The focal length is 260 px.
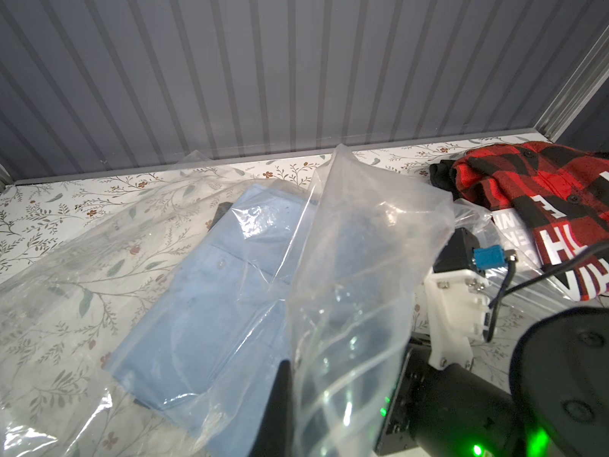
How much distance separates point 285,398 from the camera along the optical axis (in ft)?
0.237

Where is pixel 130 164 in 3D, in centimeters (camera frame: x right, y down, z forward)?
(-35.6, -12.2, 50.4)

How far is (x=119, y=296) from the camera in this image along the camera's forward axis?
0.335 metres

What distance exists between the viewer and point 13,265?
1.173 feet

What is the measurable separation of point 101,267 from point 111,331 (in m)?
0.102

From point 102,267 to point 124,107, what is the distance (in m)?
0.258

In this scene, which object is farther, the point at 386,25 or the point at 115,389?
the point at 386,25

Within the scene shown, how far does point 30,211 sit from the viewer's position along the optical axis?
419mm

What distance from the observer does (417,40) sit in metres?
0.440

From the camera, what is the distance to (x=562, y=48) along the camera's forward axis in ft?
1.638

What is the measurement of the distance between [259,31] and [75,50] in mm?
273

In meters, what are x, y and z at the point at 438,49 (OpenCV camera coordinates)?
(0.231, -0.291, 0.456)

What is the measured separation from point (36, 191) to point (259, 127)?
428 mm

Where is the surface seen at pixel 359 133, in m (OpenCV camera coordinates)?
(0.115, -0.189, 0.551)

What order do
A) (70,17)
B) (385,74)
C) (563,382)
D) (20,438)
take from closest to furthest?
(563,382), (20,438), (70,17), (385,74)

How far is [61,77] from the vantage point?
37.8 centimetres

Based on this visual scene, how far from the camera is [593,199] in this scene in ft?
1.195

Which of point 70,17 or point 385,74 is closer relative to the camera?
point 70,17

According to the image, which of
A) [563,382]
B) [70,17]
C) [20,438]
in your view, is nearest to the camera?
[563,382]

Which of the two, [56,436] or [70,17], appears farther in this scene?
[70,17]

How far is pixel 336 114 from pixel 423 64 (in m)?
0.169

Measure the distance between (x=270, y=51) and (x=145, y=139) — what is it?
27.8cm

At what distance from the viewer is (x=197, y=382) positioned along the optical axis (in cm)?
23.3
